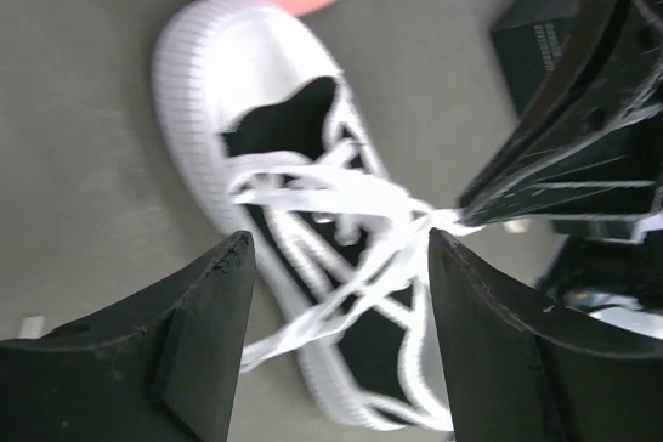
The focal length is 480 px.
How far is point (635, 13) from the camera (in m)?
0.143
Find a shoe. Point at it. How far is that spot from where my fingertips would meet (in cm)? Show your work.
Where the fingertips would meet: pixel (339, 241), depth ~ 14.9 cm
Shoe: pixel (275, 154), depth ~ 19.9 cm
Ahead = object depth - fingertip depth = 19.9 - 14.9 = 5.0 cm
Right of the fingertips ~ -2.7 cm
Down from the fingertips ~ -3.0 cm
Straight-line distance = sqrt(ahead**2 + right**2 + down**2) = sqrt(5.0**2 + (-2.7)**2 + (-3.0)**2) = 6.4 cm
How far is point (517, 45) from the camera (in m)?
0.410
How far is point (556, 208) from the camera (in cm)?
20.9
